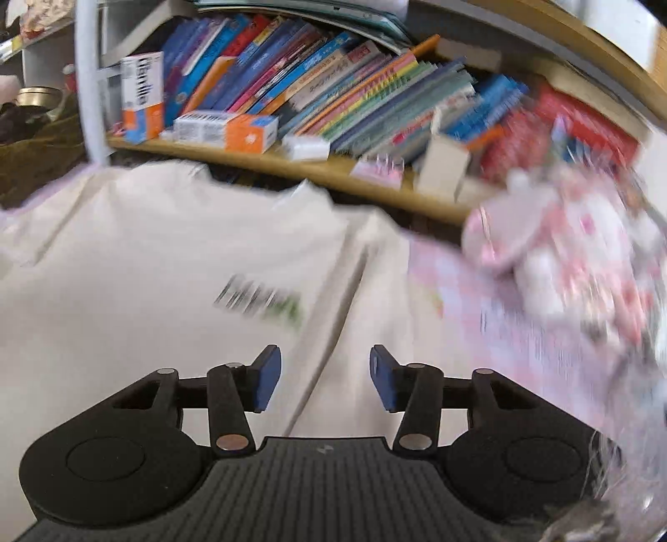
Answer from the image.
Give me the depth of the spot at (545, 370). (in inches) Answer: The depth of the spot at (545, 370) is 9.5 inches.
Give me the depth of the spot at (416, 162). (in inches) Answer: The depth of the spot at (416, 162) is 15.2 inches.
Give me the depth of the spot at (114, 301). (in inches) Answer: The depth of the spot at (114, 301) is 9.2 inches.
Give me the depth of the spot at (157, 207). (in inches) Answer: The depth of the spot at (157, 207) is 13.2 inches.
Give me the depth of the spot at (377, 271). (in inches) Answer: The depth of the spot at (377, 271) is 12.2 inches.
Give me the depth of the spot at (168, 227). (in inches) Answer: The depth of the spot at (168, 227) is 12.3 inches.
